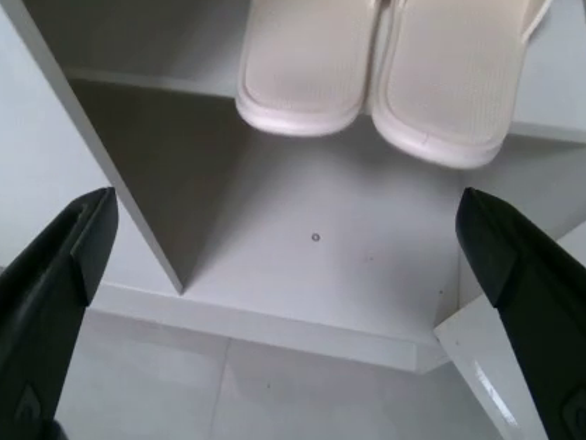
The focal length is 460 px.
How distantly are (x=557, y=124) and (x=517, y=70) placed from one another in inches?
1.40

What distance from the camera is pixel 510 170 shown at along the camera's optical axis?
0.356 meters

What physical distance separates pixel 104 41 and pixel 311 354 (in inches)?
16.69

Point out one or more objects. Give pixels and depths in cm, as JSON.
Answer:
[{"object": "cabinet shelf", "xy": [565, 89], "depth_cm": 25.6}, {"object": "slippers", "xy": [318, 61], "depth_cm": 25.7}]

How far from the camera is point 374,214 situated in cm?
47.9

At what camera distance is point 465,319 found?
0.358 metres

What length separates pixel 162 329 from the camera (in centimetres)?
58.1

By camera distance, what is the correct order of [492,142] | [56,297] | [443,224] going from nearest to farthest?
1. [56,297]
2. [492,142]
3. [443,224]

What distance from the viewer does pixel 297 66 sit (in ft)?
0.837

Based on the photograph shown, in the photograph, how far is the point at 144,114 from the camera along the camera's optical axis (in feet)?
1.779

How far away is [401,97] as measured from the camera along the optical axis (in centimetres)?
24.3

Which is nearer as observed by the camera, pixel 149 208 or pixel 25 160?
pixel 25 160

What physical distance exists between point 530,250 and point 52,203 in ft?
0.977

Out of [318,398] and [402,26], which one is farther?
[318,398]

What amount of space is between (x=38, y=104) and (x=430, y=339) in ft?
1.201

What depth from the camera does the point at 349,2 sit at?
281 millimetres

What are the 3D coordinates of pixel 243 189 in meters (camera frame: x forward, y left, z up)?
(0.494, 0.053, 0.034)

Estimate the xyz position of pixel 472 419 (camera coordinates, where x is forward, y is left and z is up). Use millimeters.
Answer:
(543, -207, -231)
